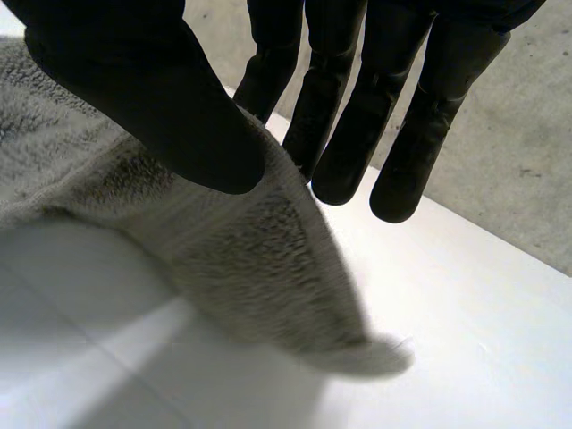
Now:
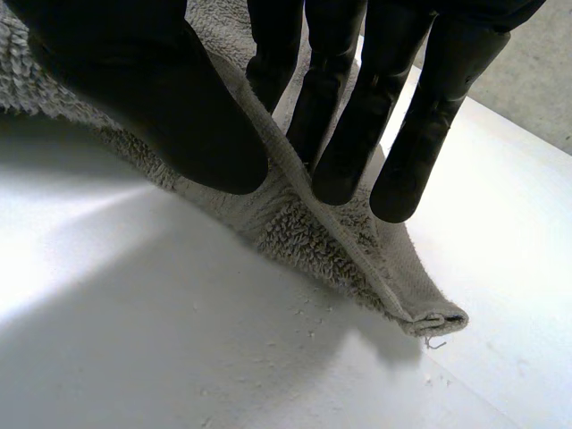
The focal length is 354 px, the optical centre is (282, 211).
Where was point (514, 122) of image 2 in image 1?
[435, 201]
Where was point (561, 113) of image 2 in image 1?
[472, 192]
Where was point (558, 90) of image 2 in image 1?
[466, 174]
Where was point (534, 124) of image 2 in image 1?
[451, 202]
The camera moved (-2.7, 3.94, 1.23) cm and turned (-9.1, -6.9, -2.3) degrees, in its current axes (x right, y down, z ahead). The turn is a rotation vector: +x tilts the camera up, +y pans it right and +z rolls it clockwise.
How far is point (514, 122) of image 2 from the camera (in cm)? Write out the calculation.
Match in image 1: (435, 201)
Lens distortion: small
Without the rotation = (435, 201) rotated by (9.1, 6.9, 2.3) degrees = (493, 149)
Shift in y = 149 - 122 = 27 px
Pixels from centre = 149 - 211 = -62 px
Depth = (focal length * move down - pixels from centre * move ahead) / shift = (354 * 3.94 - (-62) * 1.23) / 27 = (1394.76 - (-76.26)) / 27 = 1471.02 / 27 = 54.5 cm
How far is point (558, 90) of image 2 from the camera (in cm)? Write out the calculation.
Match in image 1: (466, 174)
Lens distortion: small
Without the rotation = (466, 174) rotated by (9.1, 6.9, 2.3) degrees = (534, 120)
Shift in y = 120 - 90 = 30 px
Pixels from centre = 120 - 211 = -91 px
Depth = (focal length * move down - pixels from centre * move ahead) / shift = (354 * 3.94 - (-91) * 1.23) / 30 = (1394.76 - (-111.93)) / 30 = 1506.69 / 30 = 50.2 cm
